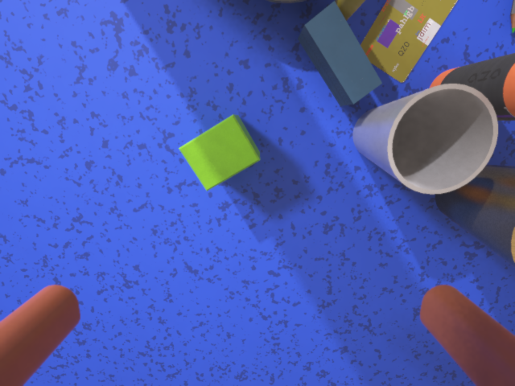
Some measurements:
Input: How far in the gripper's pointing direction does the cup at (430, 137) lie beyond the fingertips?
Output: 15.8 cm
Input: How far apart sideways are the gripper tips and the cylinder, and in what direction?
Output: right 7.2 cm
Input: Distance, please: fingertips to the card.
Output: 27.6 cm
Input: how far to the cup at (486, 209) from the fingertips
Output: 22.2 cm
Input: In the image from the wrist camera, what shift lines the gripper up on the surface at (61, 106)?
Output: left 18.4 cm, up 7.2 cm
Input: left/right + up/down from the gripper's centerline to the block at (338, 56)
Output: right 6.9 cm, up 10.7 cm
